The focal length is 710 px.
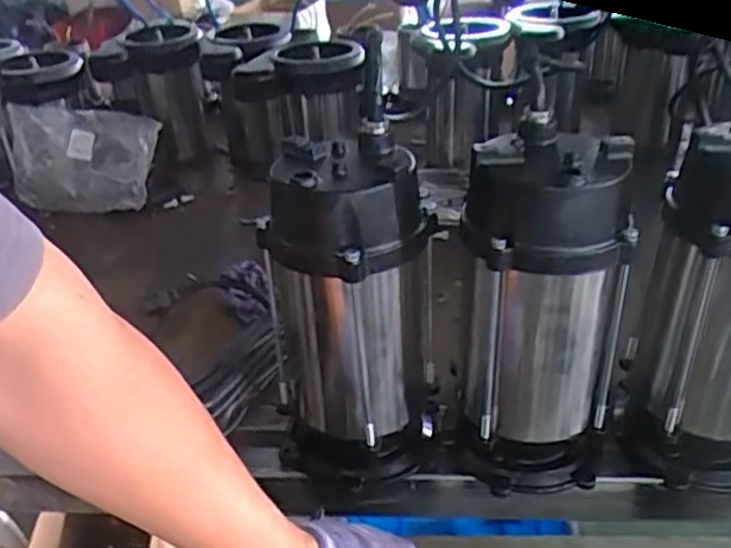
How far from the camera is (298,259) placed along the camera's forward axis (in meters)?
0.53

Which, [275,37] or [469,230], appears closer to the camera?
[469,230]

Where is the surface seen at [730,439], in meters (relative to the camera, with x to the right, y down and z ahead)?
(0.297, 0.135, 0.581)

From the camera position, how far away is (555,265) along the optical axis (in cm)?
50.0

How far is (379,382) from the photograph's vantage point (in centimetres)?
59.7

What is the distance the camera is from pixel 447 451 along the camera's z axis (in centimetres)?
64.4

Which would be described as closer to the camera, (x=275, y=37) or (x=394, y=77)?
(x=275, y=37)

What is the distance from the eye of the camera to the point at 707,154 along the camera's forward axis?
515mm

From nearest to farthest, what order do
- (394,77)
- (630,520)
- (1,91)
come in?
(630,520) → (1,91) → (394,77)

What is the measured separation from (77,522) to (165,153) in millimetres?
781

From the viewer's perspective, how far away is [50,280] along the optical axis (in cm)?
32.7

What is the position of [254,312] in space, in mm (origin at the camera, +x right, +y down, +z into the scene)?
(-138, 48, 877)

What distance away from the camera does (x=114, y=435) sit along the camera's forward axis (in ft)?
1.15

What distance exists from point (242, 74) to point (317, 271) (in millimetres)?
635

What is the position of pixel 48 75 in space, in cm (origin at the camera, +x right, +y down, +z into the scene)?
(-53.8, -33.7, 118.5)

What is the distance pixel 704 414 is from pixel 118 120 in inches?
39.49

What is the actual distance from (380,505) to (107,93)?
4.428ft

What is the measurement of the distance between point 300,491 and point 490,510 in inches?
6.91

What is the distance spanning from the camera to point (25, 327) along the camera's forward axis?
1.037 ft

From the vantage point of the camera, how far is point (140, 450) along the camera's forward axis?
362 mm

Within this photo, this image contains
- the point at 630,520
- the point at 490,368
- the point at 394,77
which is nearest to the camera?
the point at 490,368
